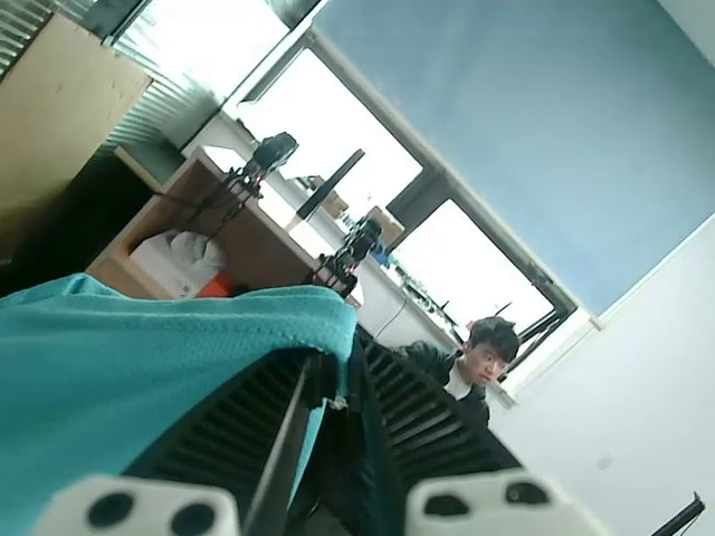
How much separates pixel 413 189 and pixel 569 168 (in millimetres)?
700

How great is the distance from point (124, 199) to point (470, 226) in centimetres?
156.9

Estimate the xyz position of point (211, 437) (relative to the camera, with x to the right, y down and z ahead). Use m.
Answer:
(-0.029, 0.031, 0.094)

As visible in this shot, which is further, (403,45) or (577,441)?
(577,441)

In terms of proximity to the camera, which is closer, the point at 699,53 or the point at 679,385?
the point at 699,53

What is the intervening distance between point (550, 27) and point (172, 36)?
146.5 cm

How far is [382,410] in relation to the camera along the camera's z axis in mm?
103

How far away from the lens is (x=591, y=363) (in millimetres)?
2456

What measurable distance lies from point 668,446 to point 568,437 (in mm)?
490

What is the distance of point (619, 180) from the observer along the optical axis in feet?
7.085

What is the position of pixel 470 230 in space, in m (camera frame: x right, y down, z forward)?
(0.512, -0.190, 2.510)

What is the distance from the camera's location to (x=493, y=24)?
206.9 centimetres

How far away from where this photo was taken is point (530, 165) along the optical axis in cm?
217.0

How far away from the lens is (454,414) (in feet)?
0.330

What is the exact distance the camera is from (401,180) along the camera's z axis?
2.374m

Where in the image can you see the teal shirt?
(135,370)

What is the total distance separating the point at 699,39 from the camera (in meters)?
1.988

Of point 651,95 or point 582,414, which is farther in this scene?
point 582,414
